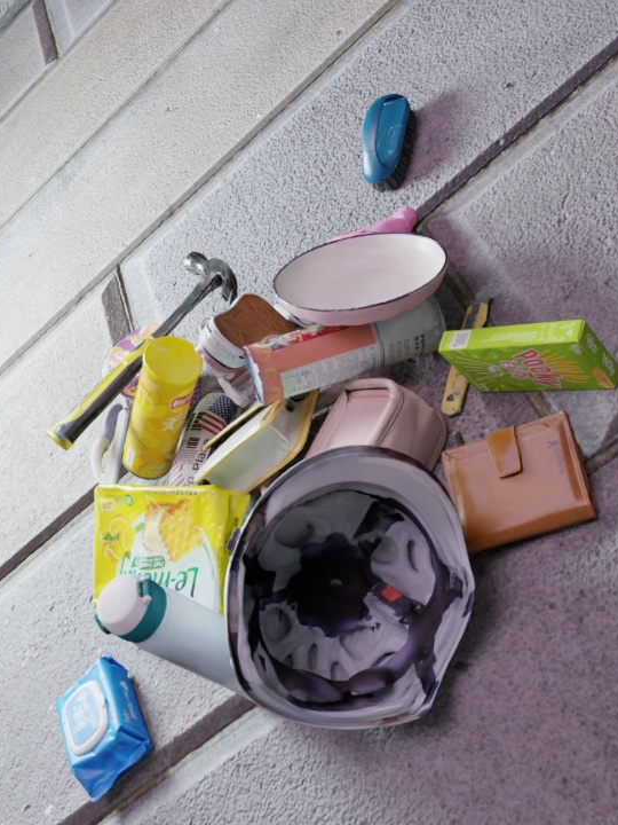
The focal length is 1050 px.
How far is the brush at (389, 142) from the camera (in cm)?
137.7
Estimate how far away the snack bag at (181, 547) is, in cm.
123.1
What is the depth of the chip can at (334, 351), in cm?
115.2
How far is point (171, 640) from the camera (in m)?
1.016
